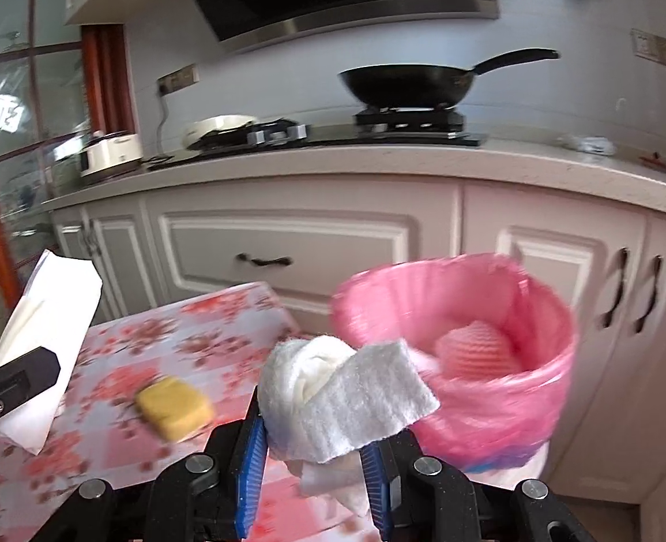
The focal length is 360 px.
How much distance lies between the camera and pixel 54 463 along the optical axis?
0.745 ft

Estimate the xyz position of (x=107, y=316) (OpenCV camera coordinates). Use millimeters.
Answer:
(-879, 158, 1183)

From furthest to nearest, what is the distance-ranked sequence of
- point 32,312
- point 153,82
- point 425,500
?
point 153,82 > point 32,312 > point 425,500

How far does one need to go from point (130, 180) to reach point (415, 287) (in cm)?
72.2

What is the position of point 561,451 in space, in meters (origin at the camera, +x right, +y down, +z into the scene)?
(0.479, 0.349, 0.547)

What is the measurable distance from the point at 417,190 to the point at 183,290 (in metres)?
0.651

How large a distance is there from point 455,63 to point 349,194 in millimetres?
652

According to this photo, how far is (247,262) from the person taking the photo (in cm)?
71.9

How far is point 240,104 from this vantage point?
1211mm

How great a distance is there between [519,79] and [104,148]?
148.0 centimetres

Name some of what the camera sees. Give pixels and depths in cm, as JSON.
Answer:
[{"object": "yellow sponge", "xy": [174, 407], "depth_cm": 27.1}, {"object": "crumpled paper towel", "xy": [338, 391], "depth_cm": 8.1}, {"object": "pink-lined bin", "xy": [481, 357], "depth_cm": 36.0}]

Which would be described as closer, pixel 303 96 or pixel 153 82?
pixel 303 96

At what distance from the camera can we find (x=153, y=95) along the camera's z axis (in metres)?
1.367

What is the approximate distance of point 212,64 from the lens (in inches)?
46.53

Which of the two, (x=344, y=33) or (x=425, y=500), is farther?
(x=344, y=33)

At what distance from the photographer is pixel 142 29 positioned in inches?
48.83

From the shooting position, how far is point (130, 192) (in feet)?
2.648

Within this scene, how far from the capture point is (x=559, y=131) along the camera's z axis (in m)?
0.797
